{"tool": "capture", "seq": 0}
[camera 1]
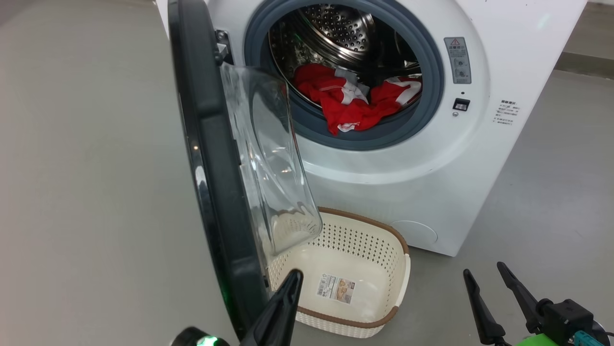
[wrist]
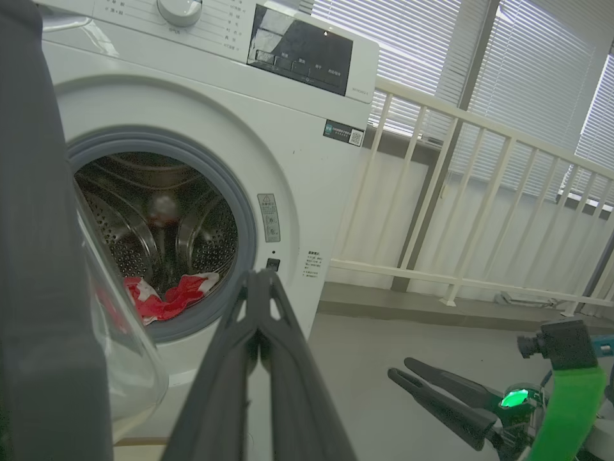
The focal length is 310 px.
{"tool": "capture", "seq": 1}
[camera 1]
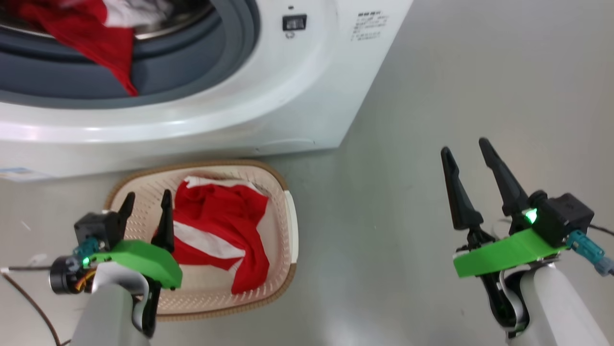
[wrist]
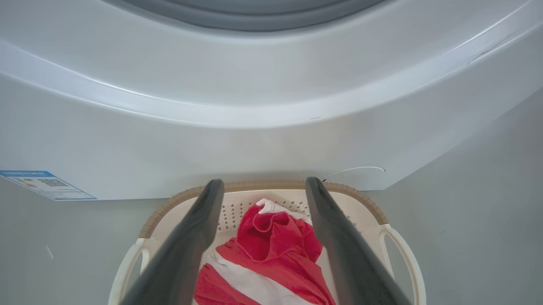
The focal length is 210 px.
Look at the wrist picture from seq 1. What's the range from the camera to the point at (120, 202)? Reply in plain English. I'd say 0.33 m.
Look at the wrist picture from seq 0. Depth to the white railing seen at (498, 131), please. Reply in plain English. Looks like 1.62 m.
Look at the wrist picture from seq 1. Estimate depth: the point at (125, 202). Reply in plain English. Roughly 0.33 m.
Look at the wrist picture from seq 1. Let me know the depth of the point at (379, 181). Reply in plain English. I'd estimate 0.33 m.
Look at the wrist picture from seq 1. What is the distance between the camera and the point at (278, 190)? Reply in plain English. About 0.26 m.
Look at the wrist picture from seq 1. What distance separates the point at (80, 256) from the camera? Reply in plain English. About 0.28 m from the camera.
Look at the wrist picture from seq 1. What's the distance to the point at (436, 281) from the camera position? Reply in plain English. About 0.38 m from the camera.
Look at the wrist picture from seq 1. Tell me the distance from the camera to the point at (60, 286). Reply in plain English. Depth: 0.26 m.
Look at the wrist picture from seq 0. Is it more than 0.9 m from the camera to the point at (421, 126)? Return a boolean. true
